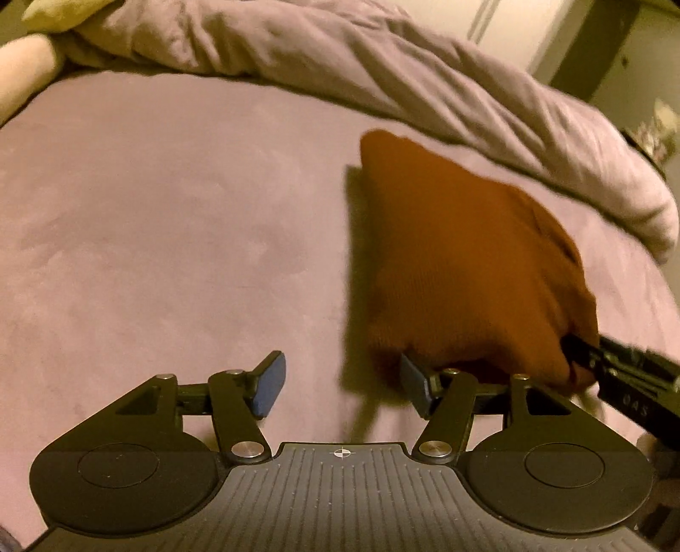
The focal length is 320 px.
How far is it from the spot at [319, 176] over to the spot at [257, 329]? (in millimetres) -> My estimate is 172 mm.
How far is it from the spot at [135, 183] over to the spot at [116, 291]? (in millimetres) -> My estimate is 118 mm.
How far is it from the spot at [322, 294] over to the spot at [253, 186]? (in millimetres) -> My estimate is 124 mm.
does the spot at [257, 329] exceed 360 mm in distance from the camera -> Nope.
